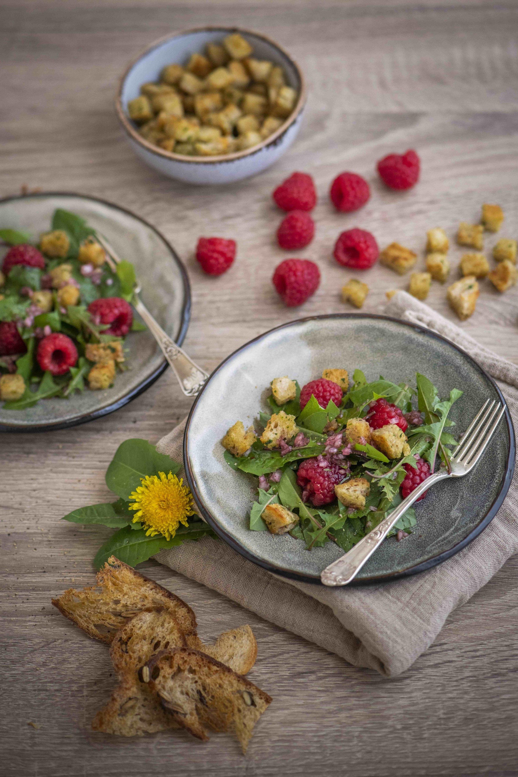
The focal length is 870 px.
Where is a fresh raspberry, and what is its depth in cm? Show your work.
Location: (318, 480)
Edges: (316, 506), (321, 456)
Span in pixels = sqrt((321 - 316)^2 + (506 - 456)^2) = 50 px
True span ≈ 2.8 cm
Depth = focal length * true span / span in pixels = 870 * 2.8 / 50 = 48.7 cm
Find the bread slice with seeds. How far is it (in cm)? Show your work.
Location: (206, 694)
Edges: (148, 663), (257, 720)
Span in pixels = sqrt((257 - 148)^2 + (720 - 663)^2) = 123 px
True span ≈ 6.4 cm
Depth = focal length * true span / span in pixels = 870 * 6.4 / 123 = 45.3 cm
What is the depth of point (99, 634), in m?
0.49
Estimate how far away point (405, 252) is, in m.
0.64
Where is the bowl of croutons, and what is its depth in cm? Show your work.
Location: (212, 105)
Edges: (117, 114), (304, 94)
Span in pixels = sqrt((304 - 117)^2 + (114 - 94)^2) = 188 px
True span ≈ 15.0 cm
Depth = focal length * true span / span in pixels = 870 * 15.0 / 188 = 69.4 cm
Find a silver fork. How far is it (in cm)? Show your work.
Location: (458, 469)
Edges: (325, 584), (505, 409)
Span in pixels = sqrt((505 - 325)^2 + (584 - 409)^2) = 251 px
True span ≈ 13.9 cm
Depth = focal length * true span / span in pixels = 870 * 13.9 / 251 = 48.2 cm
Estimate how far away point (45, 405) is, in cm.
58.3
